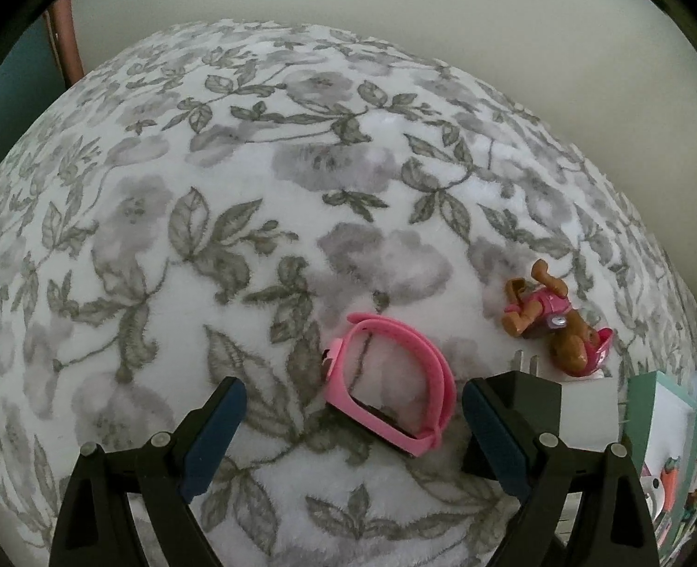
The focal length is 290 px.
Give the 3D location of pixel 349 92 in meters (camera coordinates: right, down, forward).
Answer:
(0.000, -0.164, 0.206)

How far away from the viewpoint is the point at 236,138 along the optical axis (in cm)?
16.8

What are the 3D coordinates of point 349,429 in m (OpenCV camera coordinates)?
(0.000, 0.062, 0.110)

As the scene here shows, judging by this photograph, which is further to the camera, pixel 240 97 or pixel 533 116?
pixel 533 116

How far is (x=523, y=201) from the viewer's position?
6.97 inches

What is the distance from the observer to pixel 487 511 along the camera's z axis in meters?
0.10

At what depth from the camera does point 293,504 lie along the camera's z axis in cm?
9.3

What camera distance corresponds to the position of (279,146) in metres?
0.15

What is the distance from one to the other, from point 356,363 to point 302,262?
54mm

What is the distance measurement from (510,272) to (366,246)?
9.0 centimetres

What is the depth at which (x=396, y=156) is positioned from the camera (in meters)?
0.16

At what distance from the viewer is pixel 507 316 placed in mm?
124

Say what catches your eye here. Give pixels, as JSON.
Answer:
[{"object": "pink band", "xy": [396, 392]}]

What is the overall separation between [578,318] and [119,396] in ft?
0.79

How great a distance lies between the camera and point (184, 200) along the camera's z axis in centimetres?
14.2

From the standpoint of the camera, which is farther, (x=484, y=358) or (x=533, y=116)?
(x=533, y=116)

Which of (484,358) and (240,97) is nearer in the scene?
(484,358)

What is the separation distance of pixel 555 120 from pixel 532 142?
0.433 feet
